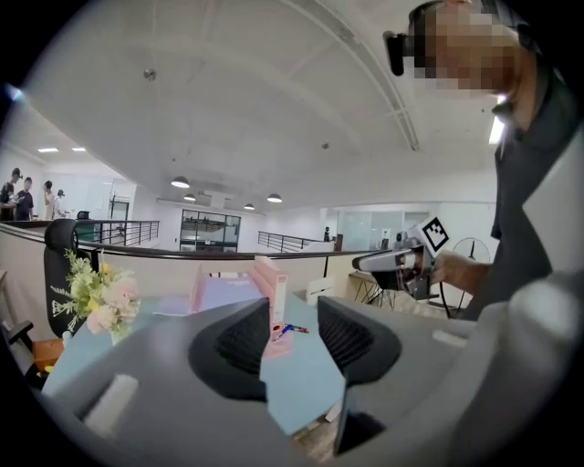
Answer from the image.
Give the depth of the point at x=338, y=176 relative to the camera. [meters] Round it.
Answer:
3.95 m
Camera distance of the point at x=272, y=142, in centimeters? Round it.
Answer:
321 cm
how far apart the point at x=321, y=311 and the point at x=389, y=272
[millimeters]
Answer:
241 mm
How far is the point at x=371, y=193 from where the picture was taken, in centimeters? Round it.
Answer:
329 cm
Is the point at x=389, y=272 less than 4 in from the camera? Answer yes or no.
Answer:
No
